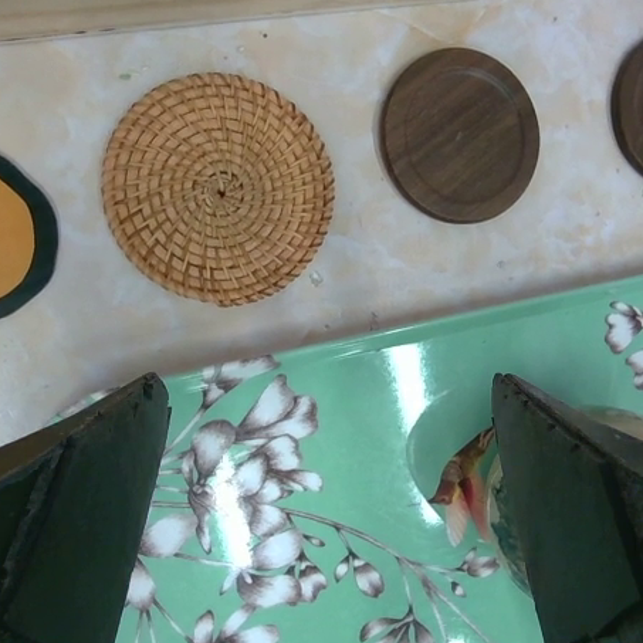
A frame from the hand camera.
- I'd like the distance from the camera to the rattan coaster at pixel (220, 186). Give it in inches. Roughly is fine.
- I'd estimate 10 in.
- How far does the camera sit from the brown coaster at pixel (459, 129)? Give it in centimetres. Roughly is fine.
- Close to 29 cm.
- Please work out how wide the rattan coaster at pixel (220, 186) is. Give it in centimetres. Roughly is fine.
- About 11 cm across.
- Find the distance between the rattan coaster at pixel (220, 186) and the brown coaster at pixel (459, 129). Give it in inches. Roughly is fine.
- About 5 in apart.
